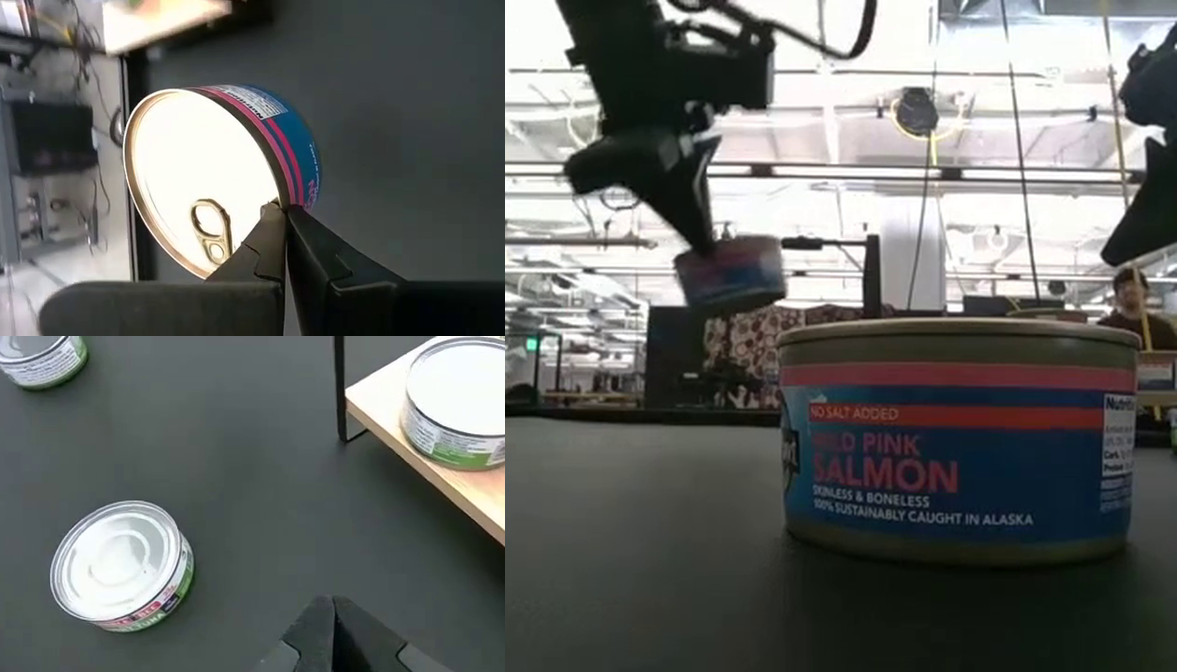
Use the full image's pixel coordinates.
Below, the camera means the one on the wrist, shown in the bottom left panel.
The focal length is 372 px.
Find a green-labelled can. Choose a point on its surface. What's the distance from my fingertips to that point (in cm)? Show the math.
Where the fingertips would meet: at (335, 606), depth ≈ 10.9 cm
Green-labelled can: at (123, 566), depth ≈ 23.5 cm
Forward = object depth - fingertip depth = 23.5 - 10.9 = 12.6 cm
Right of the fingertips ≈ -12.2 cm
Down from the fingertips ≈ -0.4 cm
Distance = √(forward² + right² + down²) = √(12.6² + (-12.2)² + (-0.4)²) = 17.5 cm
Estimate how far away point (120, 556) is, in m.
0.24
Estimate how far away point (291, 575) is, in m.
0.26
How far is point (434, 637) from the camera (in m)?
0.23
